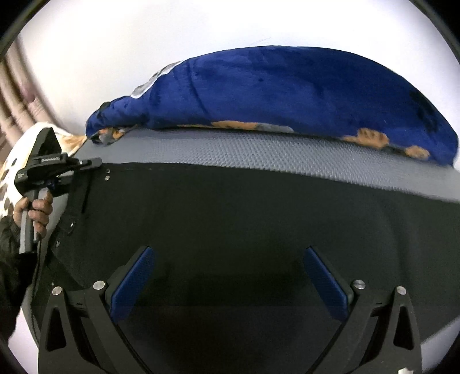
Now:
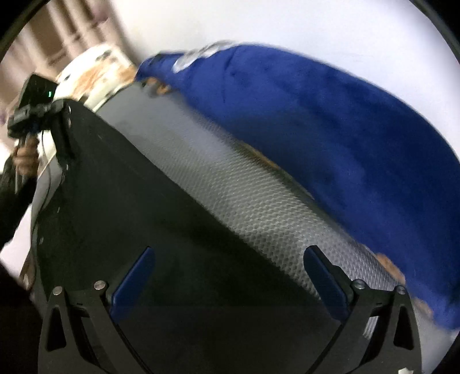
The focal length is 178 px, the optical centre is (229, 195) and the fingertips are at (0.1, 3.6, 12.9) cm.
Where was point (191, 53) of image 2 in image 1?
[143, 84]
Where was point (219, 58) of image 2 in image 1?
[178, 71]
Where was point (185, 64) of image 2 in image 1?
[145, 88]
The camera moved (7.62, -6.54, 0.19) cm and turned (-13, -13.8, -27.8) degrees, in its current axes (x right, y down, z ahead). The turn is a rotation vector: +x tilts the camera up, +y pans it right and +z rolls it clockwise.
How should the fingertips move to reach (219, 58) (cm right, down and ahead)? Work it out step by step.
In image 1: (178, 71)
Lens distortion: too large to triangulate
Depth: about 14.1 cm
Right of the camera: about -1.0 cm
Down from the camera: about -13.9 cm
Offset = (right, down, depth) - fingertips = (-1.0, -13.9, 14.1) - (0.1, 3.6, 12.9) = (-1.1, -17.5, 1.2) cm
Between the fingers? no
